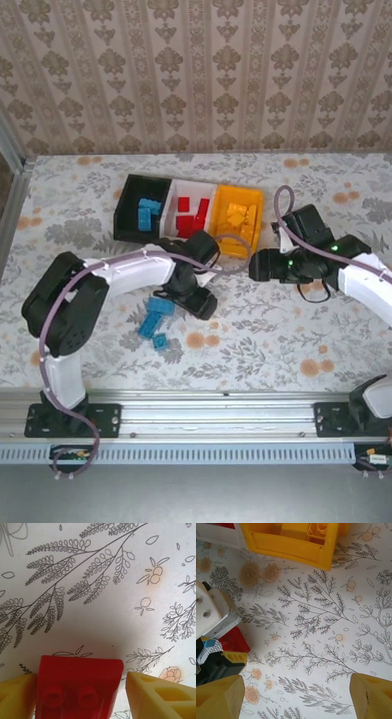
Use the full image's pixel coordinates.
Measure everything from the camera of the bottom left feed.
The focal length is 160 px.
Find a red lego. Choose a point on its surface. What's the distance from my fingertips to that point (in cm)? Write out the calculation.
Where the fingertips would meet: at (82, 679), depth ≈ 9.4 cm
Red lego: at (77, 686), depth ≈ 7.5 cm
Forward = object depth - fingertip depth = 7.5 - 9.4 = -1.9 cm
Right of the fingertips ≈ -0.2 cm
Down from the fingertips ≈ -0.3 cm
Distance = sqrt(forward^2 + right^2 + down^2) = sqrt((-1.9)^2 + (-0.2)^2 + (-0.3)^2) = 1.9 cm
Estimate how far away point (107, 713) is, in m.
0.086
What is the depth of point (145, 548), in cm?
7.7
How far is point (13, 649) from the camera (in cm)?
8.6
